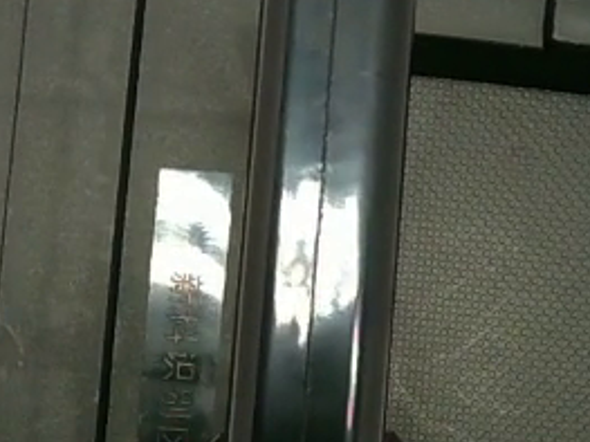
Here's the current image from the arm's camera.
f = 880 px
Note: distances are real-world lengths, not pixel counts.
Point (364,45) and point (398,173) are 1.6 centimeters apart.
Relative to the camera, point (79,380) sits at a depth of 15.0 centimeters.
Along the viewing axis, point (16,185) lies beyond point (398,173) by 4.3 centimeters.
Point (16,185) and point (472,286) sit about 8.1 centimeters from each other.
